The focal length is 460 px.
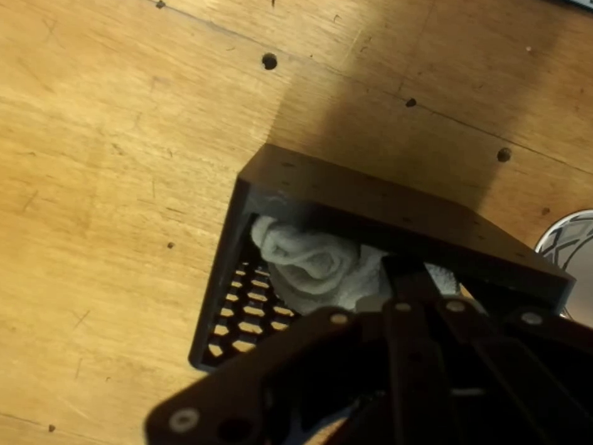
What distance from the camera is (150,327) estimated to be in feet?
1.07

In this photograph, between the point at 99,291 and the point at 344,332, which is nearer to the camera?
the point at 344,332

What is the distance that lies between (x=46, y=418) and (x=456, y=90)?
14.38 inches

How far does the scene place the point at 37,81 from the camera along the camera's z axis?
28.4 cm

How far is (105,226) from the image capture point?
0.31m

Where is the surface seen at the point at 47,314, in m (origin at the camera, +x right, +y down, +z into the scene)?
(-0.170, 0.063, 0.324)

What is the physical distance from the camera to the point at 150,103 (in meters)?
0.29

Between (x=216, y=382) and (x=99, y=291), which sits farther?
(x=99, y=291)

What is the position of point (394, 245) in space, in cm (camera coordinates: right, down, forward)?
(3.5, 0.8, 16.1)

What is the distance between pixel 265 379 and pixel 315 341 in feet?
0.06

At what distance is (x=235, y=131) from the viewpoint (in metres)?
0.29

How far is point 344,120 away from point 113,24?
0.15 m

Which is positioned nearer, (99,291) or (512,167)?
(512,167)

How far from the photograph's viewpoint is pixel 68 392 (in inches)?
13.35

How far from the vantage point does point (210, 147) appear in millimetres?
292

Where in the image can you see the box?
(367, 190)

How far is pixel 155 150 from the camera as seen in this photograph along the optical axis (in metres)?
0.29

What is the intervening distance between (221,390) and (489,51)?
10.33 inches
